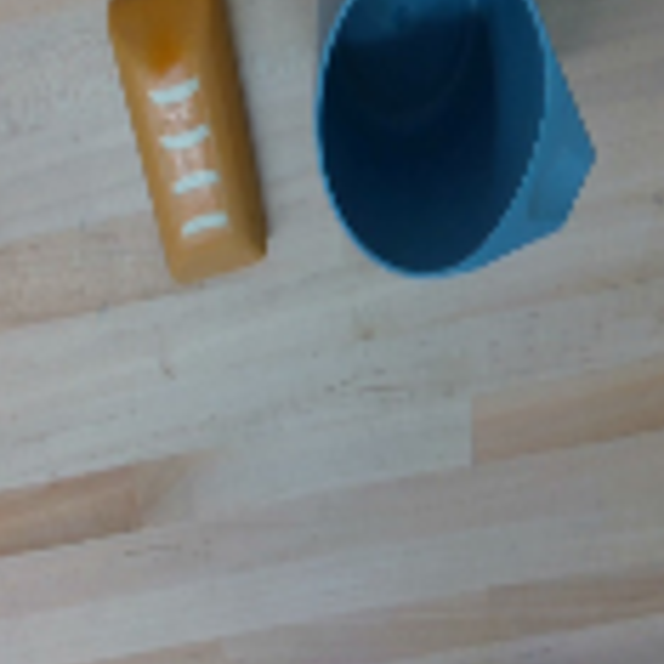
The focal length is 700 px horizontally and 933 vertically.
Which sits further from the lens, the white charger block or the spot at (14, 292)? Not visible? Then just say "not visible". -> not visible
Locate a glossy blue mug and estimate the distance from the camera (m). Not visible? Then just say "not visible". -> (439, 122), 0.317 m
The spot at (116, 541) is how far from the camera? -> approximately 0.405 m
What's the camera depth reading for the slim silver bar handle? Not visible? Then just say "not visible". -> not visible
